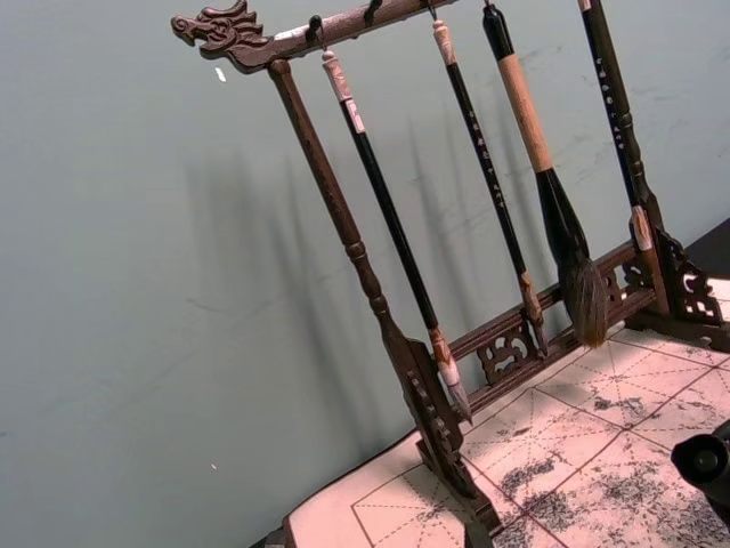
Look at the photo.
[request] Which is more close to camera, the point at (347, 174) or the point at (381, 507)? Reply in plain English.
[reply] Of the point at (347, 174) and the point at (381, 507), the lower depth value goes to the point at (381, 507).
[request] Which is more close to camera, the point at (680, 73) or the point at (33, 45)? Reply in plain English.
[reply] Of the point at (680, 73) and the point at (33, 45), the lower depth value goes to the point at (33, 45).
[request] Which is more close to camera, the point at (213, 470) or the point at (578, 193)? Reply in plain English.
[reply] Of the point at (213, 470) and the point at (578, 193), the lower depth value goes to the point at (213, 470).
